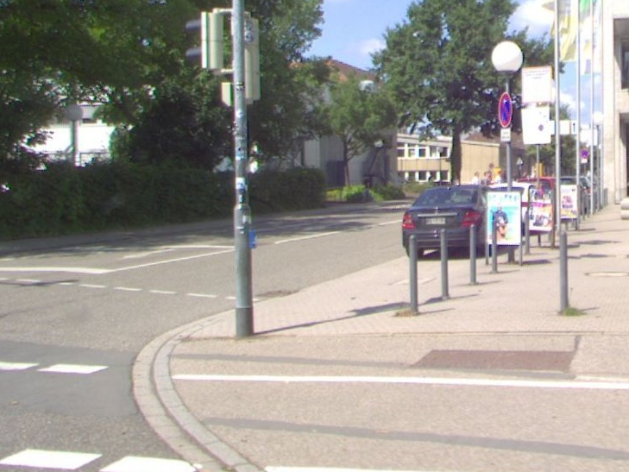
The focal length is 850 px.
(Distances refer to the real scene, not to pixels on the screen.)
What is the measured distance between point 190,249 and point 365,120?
37043 millimetres

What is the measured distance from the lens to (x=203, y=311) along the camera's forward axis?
11.1 metres

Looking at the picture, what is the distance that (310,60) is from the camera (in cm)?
4732

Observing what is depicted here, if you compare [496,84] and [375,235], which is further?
[496,84]

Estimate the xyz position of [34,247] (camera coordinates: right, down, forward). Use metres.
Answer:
(-6.76, 0.22, 23.24)

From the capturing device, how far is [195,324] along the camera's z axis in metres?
10.2

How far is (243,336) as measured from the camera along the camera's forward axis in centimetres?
875

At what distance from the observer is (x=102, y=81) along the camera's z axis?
31823mm

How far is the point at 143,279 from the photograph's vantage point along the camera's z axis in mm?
14680

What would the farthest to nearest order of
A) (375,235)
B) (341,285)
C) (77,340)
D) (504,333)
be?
(375,235)
(341,285)
(77,340)
(504,333)

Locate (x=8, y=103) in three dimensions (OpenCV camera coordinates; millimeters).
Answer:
(-8490, -3709, 26578)

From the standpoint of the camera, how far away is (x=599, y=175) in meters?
33.6

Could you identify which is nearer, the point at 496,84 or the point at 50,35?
the point at 50,35

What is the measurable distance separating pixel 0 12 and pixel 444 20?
50.7 meters

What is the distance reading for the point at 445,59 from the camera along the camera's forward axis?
67.1 m

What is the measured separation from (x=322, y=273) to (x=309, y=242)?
20.4 ft

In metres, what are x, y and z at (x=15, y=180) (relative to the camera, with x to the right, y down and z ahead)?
(-8.06, -1.54, 25.92)

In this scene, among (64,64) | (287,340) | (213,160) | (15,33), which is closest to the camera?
(287,340)

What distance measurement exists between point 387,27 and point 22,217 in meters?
54.6

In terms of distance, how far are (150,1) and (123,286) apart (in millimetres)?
15071

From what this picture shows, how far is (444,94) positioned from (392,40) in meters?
6.67

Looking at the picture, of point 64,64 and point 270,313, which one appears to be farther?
point 64,64

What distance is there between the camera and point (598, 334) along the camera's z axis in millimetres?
7431
